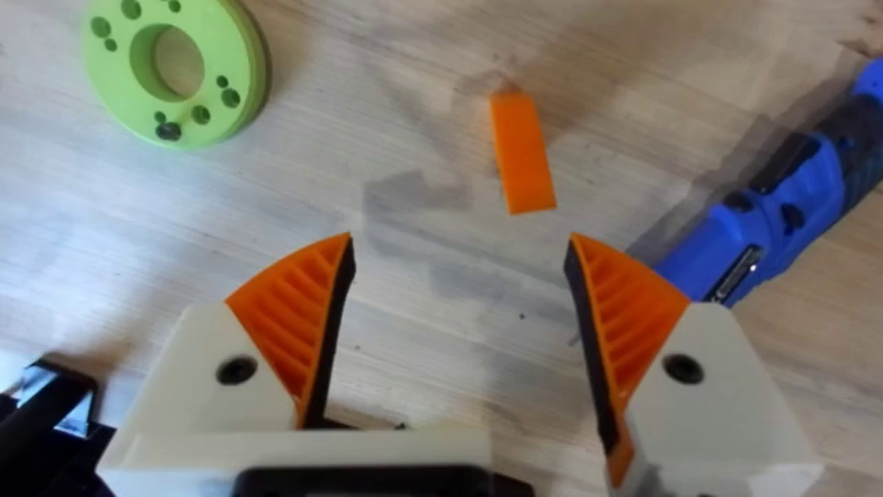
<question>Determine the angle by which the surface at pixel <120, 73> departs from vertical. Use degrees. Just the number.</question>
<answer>88</answer>
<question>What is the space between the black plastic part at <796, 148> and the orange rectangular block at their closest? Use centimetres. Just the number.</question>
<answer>12</answer>
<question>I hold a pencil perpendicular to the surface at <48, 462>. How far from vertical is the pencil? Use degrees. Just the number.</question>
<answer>57</answer>
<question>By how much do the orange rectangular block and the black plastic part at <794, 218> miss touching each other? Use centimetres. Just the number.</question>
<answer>13</answer>
